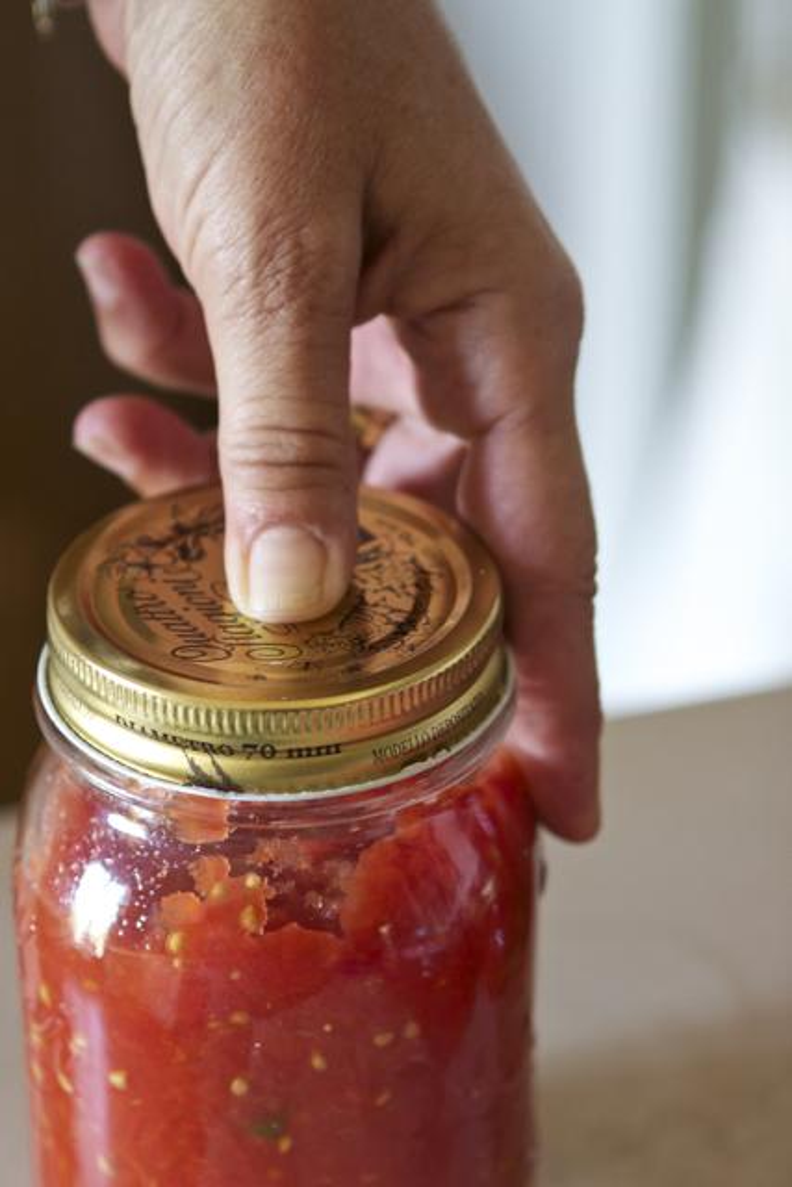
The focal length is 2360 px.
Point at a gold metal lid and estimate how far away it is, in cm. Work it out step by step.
Position in the image: (273, 677)
Endpoints: (51, 651), (507, 659)
Apparent size = √((507 − 51)² + (659 − 651)²) = 456 px
Real size ≈ 7.2 cm
Distance from the camera = focal length × real size ÷ apparent size = 2360 × 7.2 ÷ 456 = 37.3 cm
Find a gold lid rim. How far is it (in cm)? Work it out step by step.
Position in the image: (281, 796)
Endpoints: (69, 744), (507, 726)
Apparent size = √((507 − 69)² + (744 − 726)²) = 438 px
Real size ≈ 6.9 cm
Distance from the camera = focal length × real size ÷ apparent size = 2360 × 6.9 ÷ 438 = 37.2 cm
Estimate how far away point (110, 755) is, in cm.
36.6
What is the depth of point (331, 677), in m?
0.363
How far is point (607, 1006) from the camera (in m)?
0.475
